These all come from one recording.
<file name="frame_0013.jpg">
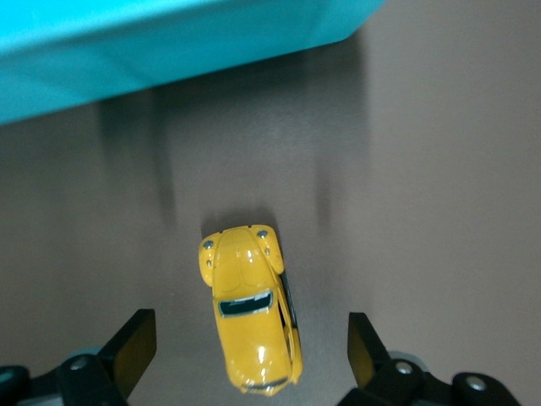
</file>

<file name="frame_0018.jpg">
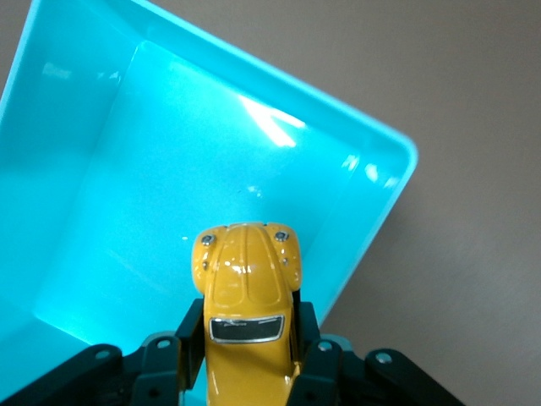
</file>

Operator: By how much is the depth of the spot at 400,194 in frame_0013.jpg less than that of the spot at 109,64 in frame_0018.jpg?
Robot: 0.059 meters.
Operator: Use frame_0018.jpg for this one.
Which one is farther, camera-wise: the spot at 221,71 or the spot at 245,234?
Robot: The spot at 221,71.
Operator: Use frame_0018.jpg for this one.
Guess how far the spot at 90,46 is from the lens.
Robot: 0.234 meters.
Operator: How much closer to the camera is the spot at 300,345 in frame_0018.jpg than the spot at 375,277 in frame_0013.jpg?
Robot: 0.071 meters.
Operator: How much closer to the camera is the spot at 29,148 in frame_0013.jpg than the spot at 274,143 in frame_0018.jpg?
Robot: 0.101 meters.
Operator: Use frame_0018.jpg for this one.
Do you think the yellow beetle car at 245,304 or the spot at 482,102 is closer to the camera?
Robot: The yellow beetle car at 245,304.
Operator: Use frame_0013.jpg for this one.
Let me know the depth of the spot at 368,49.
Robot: 0.183 meters.
